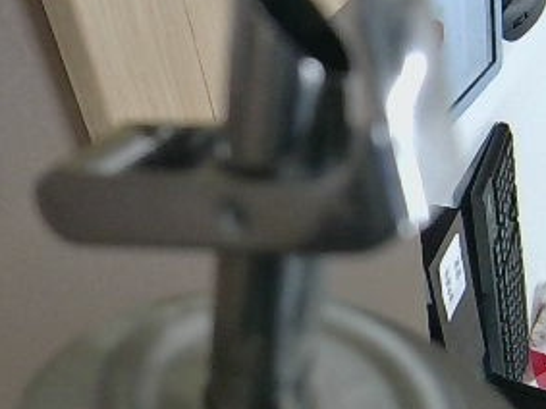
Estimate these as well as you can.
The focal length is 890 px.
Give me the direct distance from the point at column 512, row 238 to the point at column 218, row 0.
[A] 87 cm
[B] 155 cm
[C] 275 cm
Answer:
A
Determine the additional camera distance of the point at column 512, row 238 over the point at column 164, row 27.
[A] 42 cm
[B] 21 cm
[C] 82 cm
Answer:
C
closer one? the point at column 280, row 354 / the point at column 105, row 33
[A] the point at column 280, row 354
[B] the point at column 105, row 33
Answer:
A
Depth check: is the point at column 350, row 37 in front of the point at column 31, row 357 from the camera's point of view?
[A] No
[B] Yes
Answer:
B
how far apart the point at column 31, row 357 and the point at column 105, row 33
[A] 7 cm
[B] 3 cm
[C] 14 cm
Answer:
C
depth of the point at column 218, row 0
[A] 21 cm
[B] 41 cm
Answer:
B
